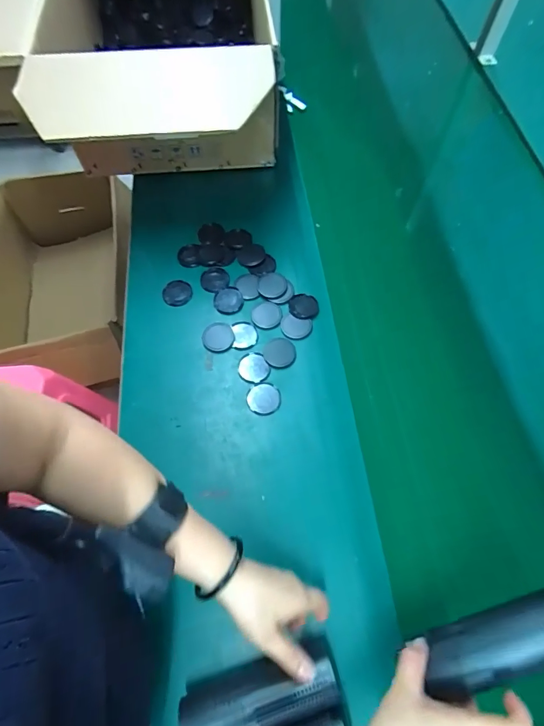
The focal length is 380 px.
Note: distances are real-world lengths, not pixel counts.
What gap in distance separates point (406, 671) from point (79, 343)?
39.53 inches

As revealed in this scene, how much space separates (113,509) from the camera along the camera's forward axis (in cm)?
31.6

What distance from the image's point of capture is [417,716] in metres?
0.308

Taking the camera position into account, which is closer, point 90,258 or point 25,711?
point 25,711

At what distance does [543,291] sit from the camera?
58.92 inches

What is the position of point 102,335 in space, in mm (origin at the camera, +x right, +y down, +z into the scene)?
(-466, -75, 1036)

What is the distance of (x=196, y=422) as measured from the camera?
1.824 ft

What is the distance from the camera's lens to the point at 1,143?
1875mm

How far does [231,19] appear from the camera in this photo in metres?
0.901

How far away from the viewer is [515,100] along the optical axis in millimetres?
1105

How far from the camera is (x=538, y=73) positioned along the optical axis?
1.130 meters

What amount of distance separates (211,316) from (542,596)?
1.779ft

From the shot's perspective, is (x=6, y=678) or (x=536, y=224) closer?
(x=6, y=678)

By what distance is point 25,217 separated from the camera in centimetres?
140.4

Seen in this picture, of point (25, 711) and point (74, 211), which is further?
point (74, 211)

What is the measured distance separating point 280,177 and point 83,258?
925mm

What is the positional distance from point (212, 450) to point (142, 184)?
0.591m

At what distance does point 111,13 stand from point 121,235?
0.565 meters

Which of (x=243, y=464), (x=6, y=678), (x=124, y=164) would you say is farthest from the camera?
(x=124, y=164)

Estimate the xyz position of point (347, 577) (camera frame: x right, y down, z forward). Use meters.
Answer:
(0.094, 0.267, 0.470)

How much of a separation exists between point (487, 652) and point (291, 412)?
1.105ft

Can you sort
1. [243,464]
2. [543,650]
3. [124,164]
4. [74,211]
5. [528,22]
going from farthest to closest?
[74,211] > [528,22] > [124,164] > [243,464] > [543,650]

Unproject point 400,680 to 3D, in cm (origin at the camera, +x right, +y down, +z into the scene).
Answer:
(11.2, 27.7, 33.0)
